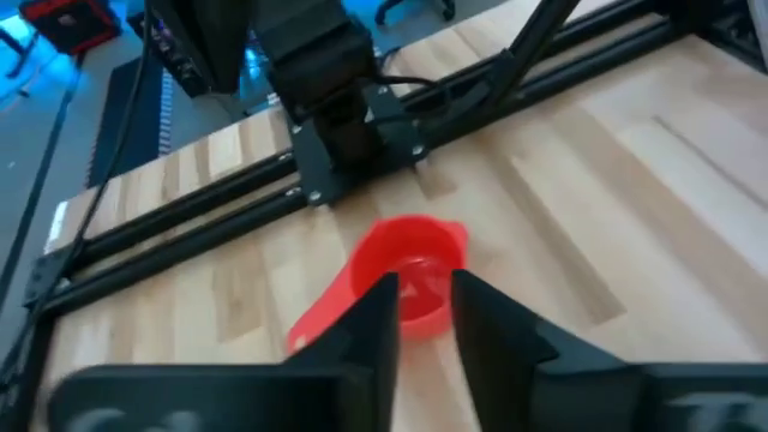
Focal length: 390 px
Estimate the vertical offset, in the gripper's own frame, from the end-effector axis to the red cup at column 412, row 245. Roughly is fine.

down: 7cm

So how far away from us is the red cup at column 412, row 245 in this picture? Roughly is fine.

31cm

